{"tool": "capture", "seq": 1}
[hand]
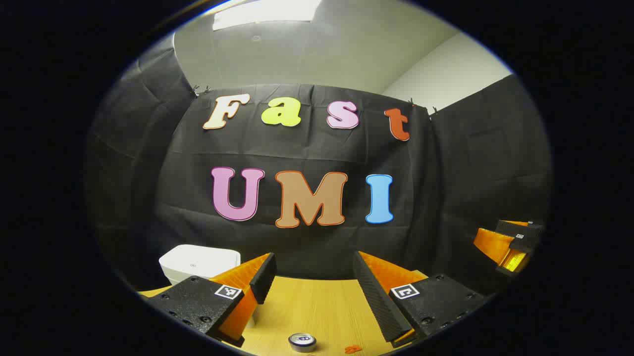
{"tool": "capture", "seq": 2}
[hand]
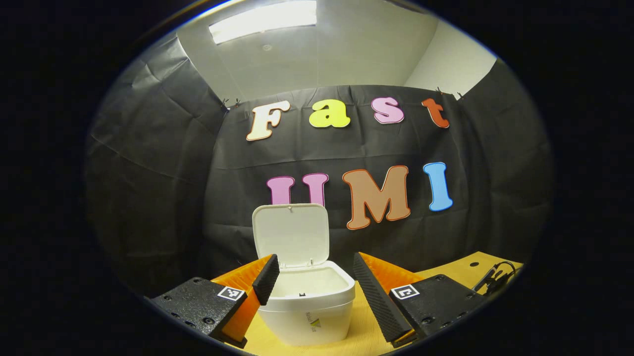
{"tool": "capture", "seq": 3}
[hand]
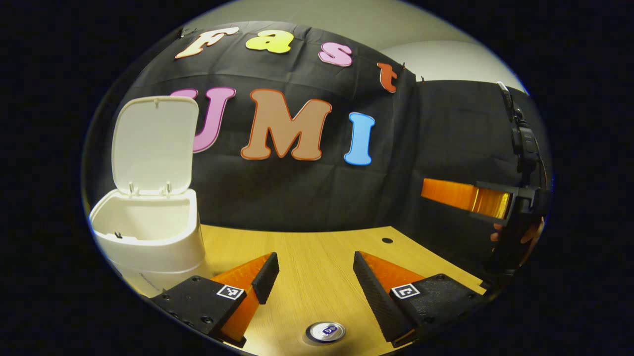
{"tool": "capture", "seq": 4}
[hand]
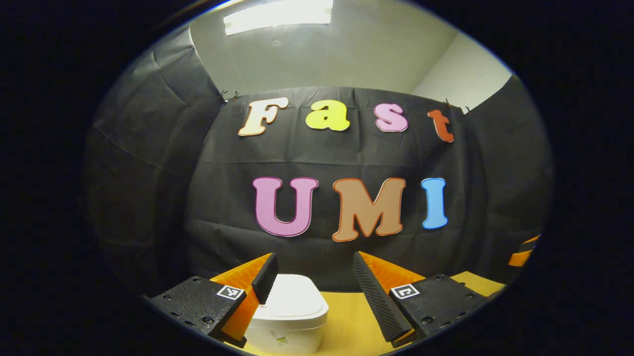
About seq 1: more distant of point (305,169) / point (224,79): Point (224,79).
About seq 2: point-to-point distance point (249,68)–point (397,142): 191.0 centimeters.
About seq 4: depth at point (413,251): 56.9 centimeters.
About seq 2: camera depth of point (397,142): 70.0 centimeters.
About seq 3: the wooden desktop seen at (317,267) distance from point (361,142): 58.5 centimeters.
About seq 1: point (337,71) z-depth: 154.0 centimeters.
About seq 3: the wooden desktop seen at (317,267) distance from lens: 37.8 centimeters.
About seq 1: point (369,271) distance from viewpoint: 9.8 centimeters.
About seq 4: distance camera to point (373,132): 70.5 centimeters.
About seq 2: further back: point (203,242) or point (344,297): Point (203,242).
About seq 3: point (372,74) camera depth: 59.7 centimeters.
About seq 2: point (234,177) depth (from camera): 78.8 centimeters.
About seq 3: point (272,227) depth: 67.4 centimeters.
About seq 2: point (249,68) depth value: 131.7 centimeters.
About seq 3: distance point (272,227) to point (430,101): 112.4 centimeters.
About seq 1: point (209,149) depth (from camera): 70.9 centimeters.
